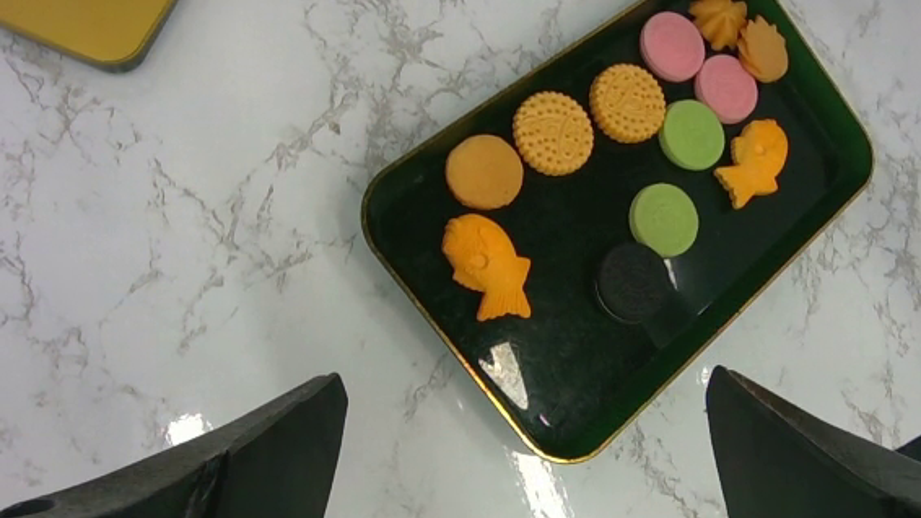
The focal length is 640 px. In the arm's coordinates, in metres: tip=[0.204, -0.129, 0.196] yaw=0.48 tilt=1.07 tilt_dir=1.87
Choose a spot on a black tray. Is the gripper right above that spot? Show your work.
Black tray: at (537, 380)
Going straight down, the gripper lands at: (411, 404)
Offset right in the image ≈ 0.068 m
Offset up in the image ≈ 0.013 m
Image right, in the arm's axes = (cos(yaw), sin(yaw)) = (cos(0.48), sin(0.48)) = (0.887, 0.462)
Image up, in the arm's axes = (-sin(yaw), cos(yaw)) = (-0.462, 0.887)
Move = offset right × image right + offset up × image up = 0.068 × (0.887, 0.462) + 0.013 × (-0.462, 0.887) = (0.054, 0.043) m
Target = tip + move = (0.204, -0.129) + (0.054, 0.043) = (0.258, -0.086) m
Distance to move = √(0.054² + 0.043²) = 0.069 m
Lined up (within 0.02 m)? 0.069 ≥ 0.02, so no
